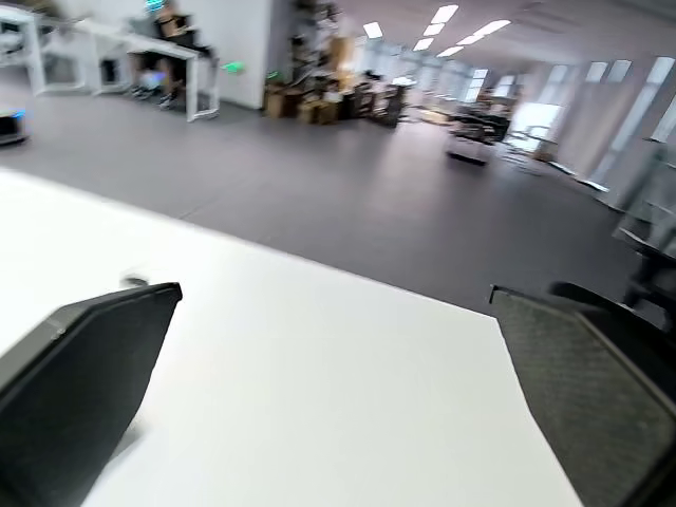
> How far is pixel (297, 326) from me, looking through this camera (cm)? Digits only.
36.1
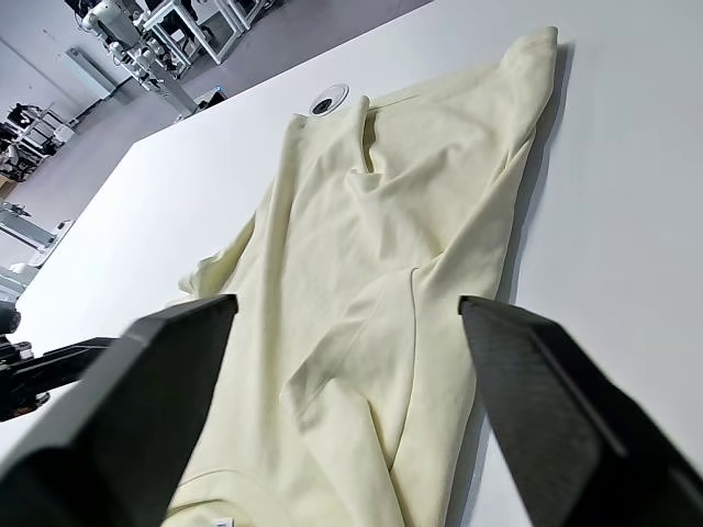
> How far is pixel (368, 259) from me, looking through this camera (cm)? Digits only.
24.9
